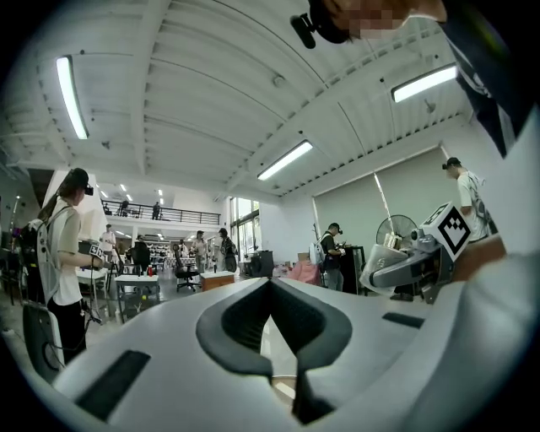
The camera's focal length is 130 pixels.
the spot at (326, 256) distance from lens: 7 feet
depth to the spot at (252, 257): 14 feet
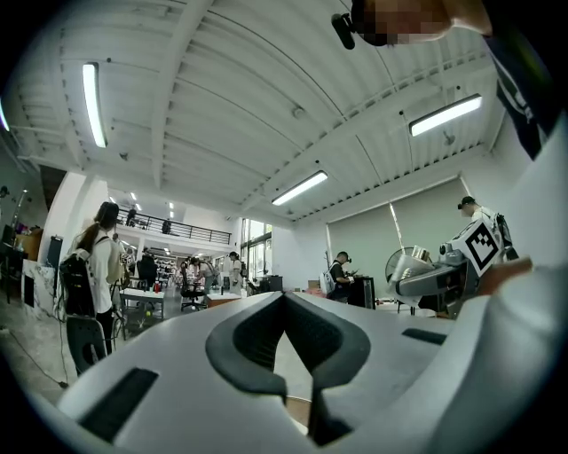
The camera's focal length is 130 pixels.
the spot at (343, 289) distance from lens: 7 feet
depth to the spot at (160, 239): 13 feet
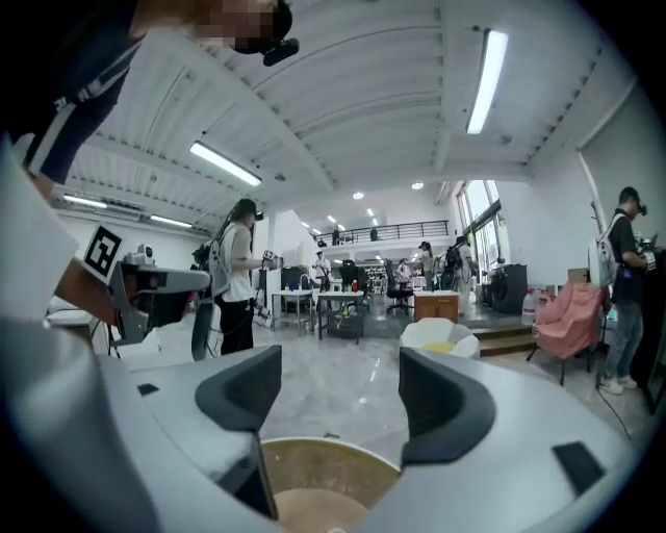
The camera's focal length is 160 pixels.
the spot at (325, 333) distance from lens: 10 feet
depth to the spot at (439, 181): 8 feet
